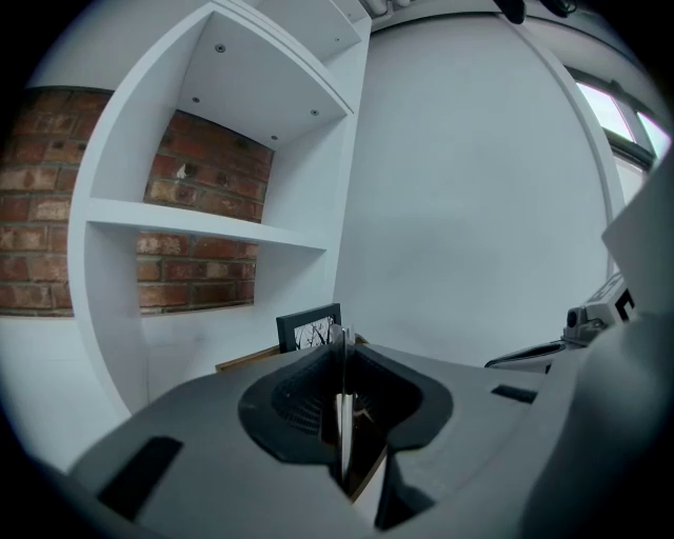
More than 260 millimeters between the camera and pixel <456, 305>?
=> yes
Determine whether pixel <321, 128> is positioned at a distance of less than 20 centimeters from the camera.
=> no
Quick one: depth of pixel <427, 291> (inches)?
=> 18 inches
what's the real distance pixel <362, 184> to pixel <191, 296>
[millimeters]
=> 674 millimeters
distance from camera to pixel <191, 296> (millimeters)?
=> 315 millimeters
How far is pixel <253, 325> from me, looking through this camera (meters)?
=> 0.39 meters
